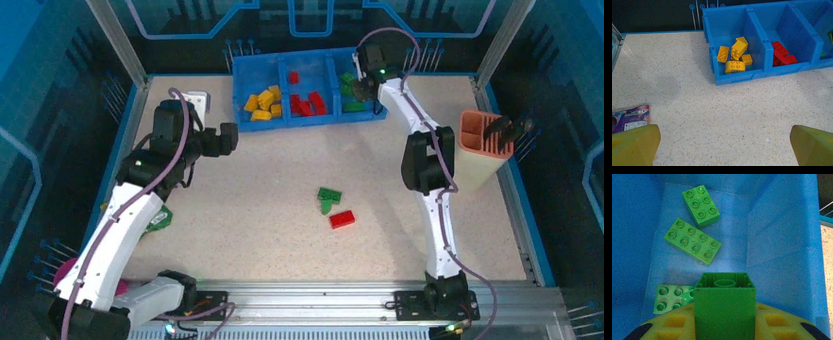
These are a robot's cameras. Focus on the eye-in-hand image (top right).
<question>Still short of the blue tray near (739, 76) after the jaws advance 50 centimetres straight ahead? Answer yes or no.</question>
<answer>No.</answer>
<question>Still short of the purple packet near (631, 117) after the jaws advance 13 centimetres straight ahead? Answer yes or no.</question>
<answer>Yes.</answer>
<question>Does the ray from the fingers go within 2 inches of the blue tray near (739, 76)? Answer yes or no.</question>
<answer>No.</answer>
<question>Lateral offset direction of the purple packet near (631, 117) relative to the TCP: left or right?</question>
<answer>Left.</answer>
